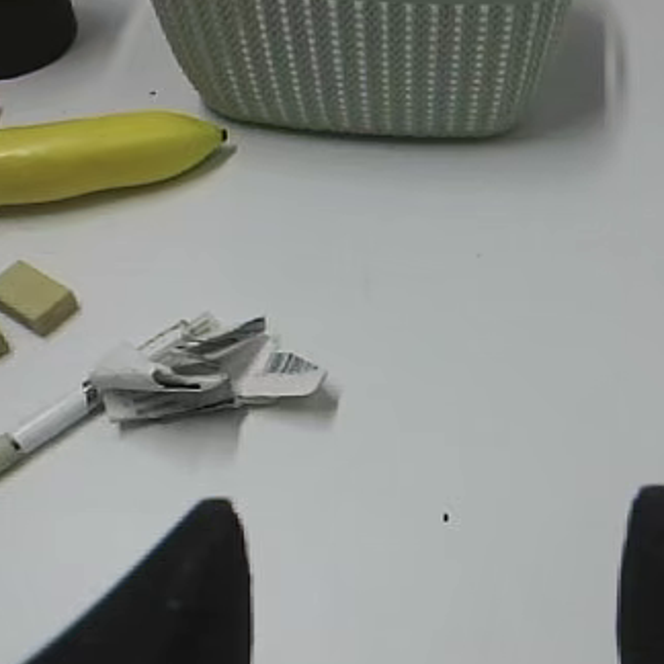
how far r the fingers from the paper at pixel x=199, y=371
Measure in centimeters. Distance is 30.1 centimetres.
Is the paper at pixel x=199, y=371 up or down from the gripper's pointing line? It's down.
